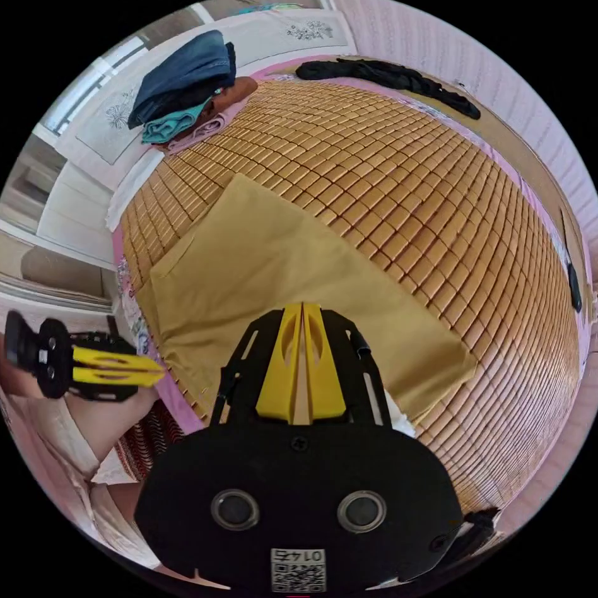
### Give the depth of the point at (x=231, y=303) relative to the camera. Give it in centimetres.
20.4 cm

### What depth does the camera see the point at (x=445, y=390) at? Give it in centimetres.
14.7 cm

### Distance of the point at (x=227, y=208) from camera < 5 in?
no

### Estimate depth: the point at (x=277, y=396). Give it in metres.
0.062 m

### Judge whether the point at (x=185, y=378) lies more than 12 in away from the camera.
no

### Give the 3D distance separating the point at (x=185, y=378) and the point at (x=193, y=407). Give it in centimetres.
4.5 cm

